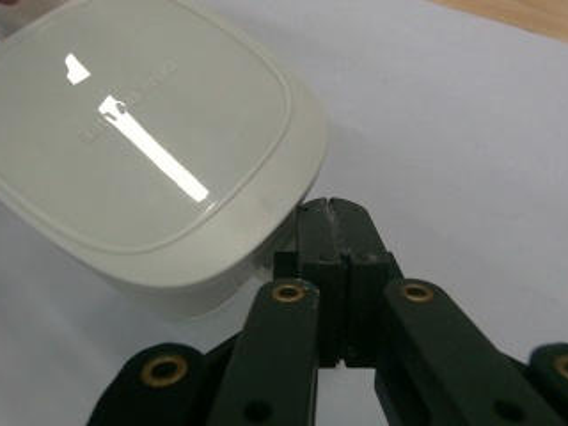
What's the distance to pixel column 480, row 316 from the camera position? Use a full sentence.
Answer:
The camera is separated from pixel column 480, row 316 by 17.4 centimetres.
From the camera, how far is pixel column 386, row 315? Use a full sentence.
Answer:
Measured from the camera, pixel column 386, row 315 is 7.0 centimetres away.
Q: distance between pixel column 561, row 64 and pixel column 350, row 309? Use a full sentence.
Answer:
distance from pixel column 561, row 64 to pixel column 350, row 309 is roughly 27.6 centimetres
How far is pixel column 18, row 22 from where the picture was taken? Use a full sentence.
Answer:
The estimated depth of pixel column 18, row 22 from the camera is 21.7 centimetres.
For the log: distance between pixel column 18, row 22 and pixel column 480, row 316? Use a full sentence.
Answer:
distance from pixel column 18, row 22 to pixel column 480, row 316 is roughly 28.6 centimetres
